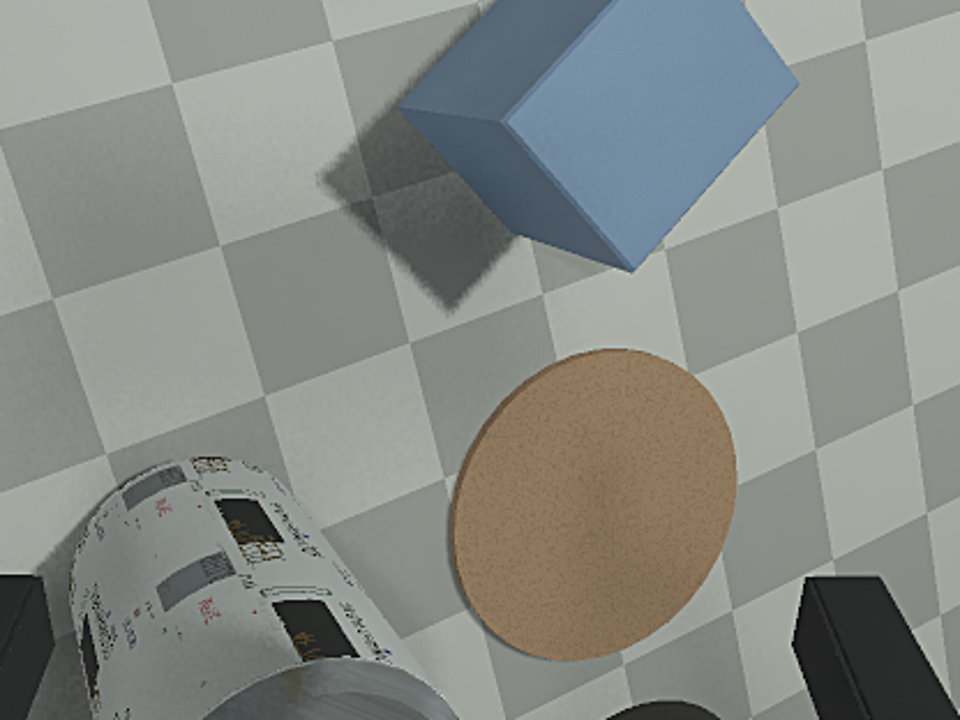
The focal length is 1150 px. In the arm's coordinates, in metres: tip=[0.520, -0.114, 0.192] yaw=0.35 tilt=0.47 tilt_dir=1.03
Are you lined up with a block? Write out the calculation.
Block: at (603, 93)
Spot straight below the gripper: (162, 292)
Error right in the image ≈ 0.090 m
Error up in the image ≈ 0.054 m
Image right, in the arm's axes = (cos(yaw), sin(yaw)) = (cos(0.35), sin(0.35)) = (0.939, 0.343)
Image up, in the arm's axes = (-sin(yaw), cos(yaw)) = (-0.343, 0.939)
Move = error right * image right + error up * image up = 0.090 * (0.939, 0.343) + 0.054 * (-0.343, 0.939) = (0.066, 0.082) m
Goal = tip + move = (0.520, -0.114) + (0.066, 0.082) = (0.586, -0.032) m
Length of the move = sqrt(0.066^2 + 0.082^2) = 0.105 m
Lined up (within 0.02 m)? 0.105 >= 0.02, so no
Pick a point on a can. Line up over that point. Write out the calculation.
Can: at (248, 658)
Spot straight below the gripper: (162, 292)
Error right in the image ≈ -0.004 m
Error up in the image ≈ -0.046 m
Image right, in the arm's axes = (cos(yaw), sin(yaw)) = (cos(0.35), sin(0.35)) = (0.939, 0.343)
Image up, in the arm's axes = (-sin(yaw), cos(yaw)) = (-0.343, 0.939)
Move = error right * image right + error up * image up = -0.004 * (0.939, 0.343) + (-0.046) * (-0.343, 0.939) = (0.012, -0.045) m
Goal = tip + move = (0.520, -0.114) + (0.012, -0.045) = (0.532, -0.159) m
Length of the move = sqrt(0.012^2 + (-0.045)^2) = 0.047 m
Lined up before moving (within 0.02 m)? 0.047 >= 0.02, so no
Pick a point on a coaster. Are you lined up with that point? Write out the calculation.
Coaster: at (594, 504)
Spot straight below the gripper: (162, 292)
Error right in the image ≈ 0.130 m
Error up in the image ≈ -0.076 m
Image right, in the arm's axes = (cos(yaw), sin(yaw)) = (cos(0.35), sin(0.35)) = (0.939, 0.343)
Image up, in the arm's axes = (-sin(yaw), cos(yaw)) = (-0.343, 0.939)
Move = error right * image right + error up * image up = 0.130 * (0.939, 0.343) + (-0.076) * (-0.343, 0.939) = (0.148, -0.027) m
Goal = tip + move = (0.520, -0.114) + (0.148, -0.027) = (0.668, -0.141) m
Length of the move = sqrt(0.148^2 + (-0.027)^2) = 0.150 m
Lined up (within 0.02 m)? 0.150 >= 0.02, so no
